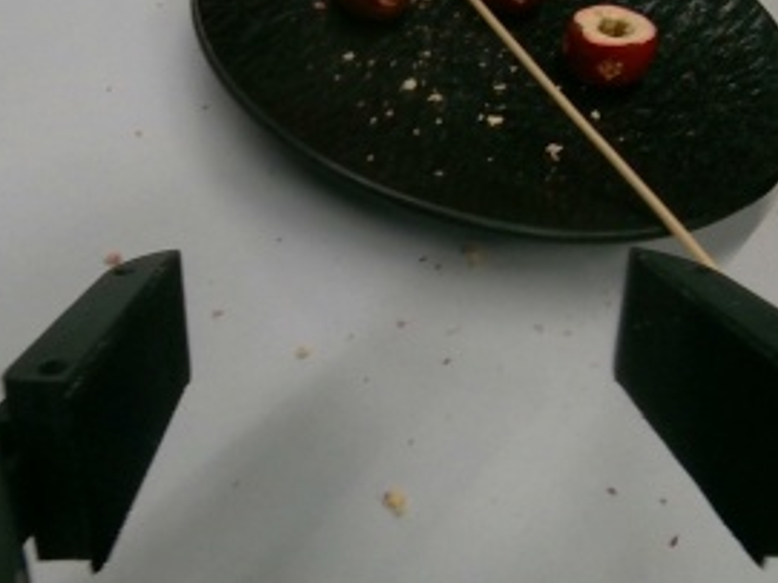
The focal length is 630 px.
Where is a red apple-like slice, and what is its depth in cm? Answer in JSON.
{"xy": [610, 38], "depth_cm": 20.0}
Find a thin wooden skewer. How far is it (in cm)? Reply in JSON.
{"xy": [587, 127], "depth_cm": 19.5}
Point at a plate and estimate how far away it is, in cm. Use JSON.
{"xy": [403, 101], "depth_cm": 19.7}
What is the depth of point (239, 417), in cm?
14.3
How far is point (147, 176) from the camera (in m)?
0.183
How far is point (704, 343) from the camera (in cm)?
7.8
